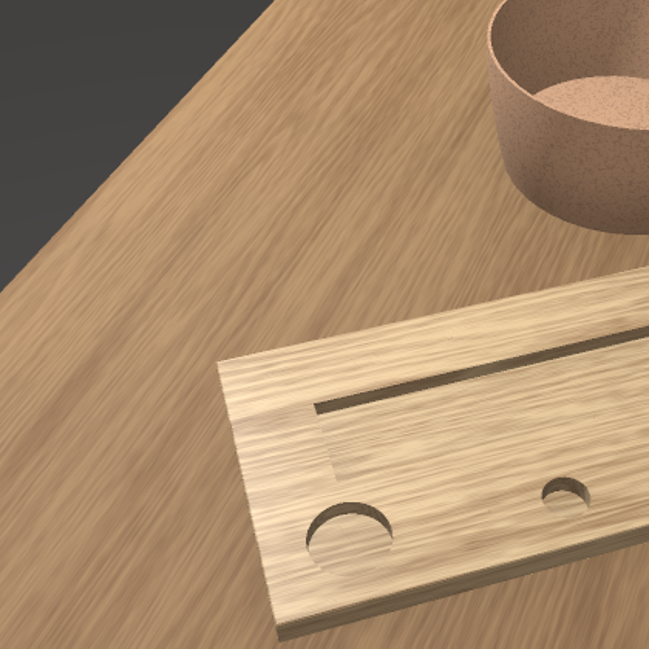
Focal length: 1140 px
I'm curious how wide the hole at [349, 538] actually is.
2.9 cm

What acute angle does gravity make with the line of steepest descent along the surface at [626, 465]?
90 degrees

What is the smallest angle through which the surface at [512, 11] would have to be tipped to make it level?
86 degrees

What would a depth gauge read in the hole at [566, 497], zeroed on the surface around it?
0.8 cm

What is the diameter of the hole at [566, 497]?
1.7 cm

